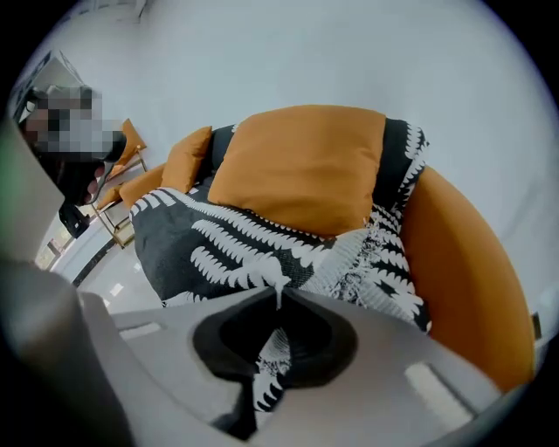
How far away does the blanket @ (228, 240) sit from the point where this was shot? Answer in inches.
About 12.0 inches.
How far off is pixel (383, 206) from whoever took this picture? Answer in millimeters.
It's roughly 355 millimeters from the lens.
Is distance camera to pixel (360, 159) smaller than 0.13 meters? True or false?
false
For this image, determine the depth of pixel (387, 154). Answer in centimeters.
I'd estimate 29.0 centimeters.
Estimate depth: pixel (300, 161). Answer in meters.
0.285 meters or so.
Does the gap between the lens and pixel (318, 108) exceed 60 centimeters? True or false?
false
